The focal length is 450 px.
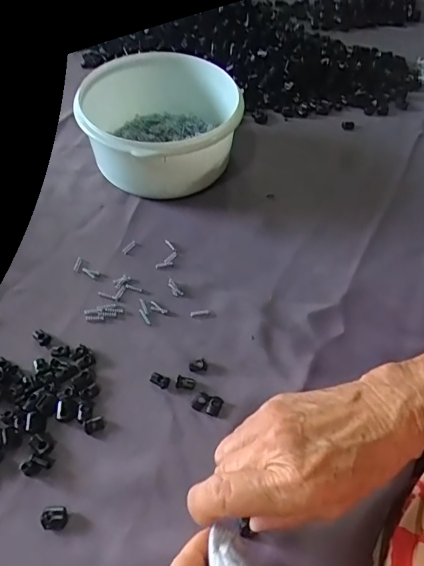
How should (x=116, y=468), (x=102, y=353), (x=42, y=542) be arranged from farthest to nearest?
1. (x=102, y=353)
2. (x=116, y=468)
3. (x=42, y=542)

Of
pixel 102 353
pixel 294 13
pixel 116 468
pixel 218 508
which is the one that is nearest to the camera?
pixel 218 508

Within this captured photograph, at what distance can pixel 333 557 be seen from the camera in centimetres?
28.4

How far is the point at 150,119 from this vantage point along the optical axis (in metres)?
0.515

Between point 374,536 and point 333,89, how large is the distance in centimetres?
48.7

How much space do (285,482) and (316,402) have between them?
5.4cm

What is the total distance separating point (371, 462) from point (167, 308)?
208 mm

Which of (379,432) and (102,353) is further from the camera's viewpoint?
(102,353)

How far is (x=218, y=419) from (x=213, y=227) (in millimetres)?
192

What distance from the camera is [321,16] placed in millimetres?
686

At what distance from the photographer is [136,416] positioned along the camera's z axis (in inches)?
13.09

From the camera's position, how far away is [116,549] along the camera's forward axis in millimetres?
282

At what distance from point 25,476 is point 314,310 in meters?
0.255

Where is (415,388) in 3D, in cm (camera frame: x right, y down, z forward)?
(11.5, 5.9, 25.5)

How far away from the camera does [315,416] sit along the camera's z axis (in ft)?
0.810

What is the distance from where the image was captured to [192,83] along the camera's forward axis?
0.488 metres

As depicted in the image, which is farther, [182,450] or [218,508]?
[182,450]

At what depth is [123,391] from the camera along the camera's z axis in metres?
0.343

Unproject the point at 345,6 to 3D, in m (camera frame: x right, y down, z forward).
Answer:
(0.205, -0.424, 0.694)

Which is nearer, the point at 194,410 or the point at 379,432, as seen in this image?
the point at 379,432

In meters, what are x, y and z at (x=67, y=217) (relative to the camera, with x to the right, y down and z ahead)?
(-0.142, -0.064, 0.444)

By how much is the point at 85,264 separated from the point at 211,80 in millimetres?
234

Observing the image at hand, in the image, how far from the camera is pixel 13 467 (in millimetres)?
309
